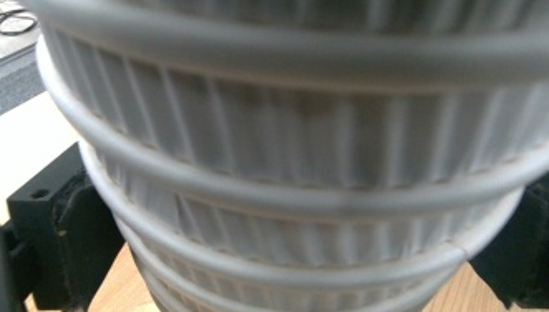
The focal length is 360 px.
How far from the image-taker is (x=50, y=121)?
35.7 cm

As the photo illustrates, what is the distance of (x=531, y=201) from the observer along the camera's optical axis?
2.55 inches

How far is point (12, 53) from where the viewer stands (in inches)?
61.07

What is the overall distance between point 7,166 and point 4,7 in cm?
207.1

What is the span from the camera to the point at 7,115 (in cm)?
36.0

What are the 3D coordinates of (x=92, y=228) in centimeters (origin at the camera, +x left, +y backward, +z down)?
(3.8, -7.4, 1.5)

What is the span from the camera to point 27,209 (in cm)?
6.3

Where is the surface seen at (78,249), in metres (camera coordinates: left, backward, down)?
(0.039, -0.071, 0.019)

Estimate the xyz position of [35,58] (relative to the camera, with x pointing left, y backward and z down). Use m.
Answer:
(1.057, -1.535, -0.429)

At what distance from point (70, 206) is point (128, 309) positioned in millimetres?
202

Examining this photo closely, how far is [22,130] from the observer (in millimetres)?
347

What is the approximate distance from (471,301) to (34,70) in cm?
174.9

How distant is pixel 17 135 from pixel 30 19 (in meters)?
1.85

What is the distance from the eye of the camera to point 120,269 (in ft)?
0.83

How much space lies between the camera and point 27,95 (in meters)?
1.37

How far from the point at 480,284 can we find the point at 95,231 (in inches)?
10.74

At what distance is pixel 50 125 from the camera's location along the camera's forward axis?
35.3 cm
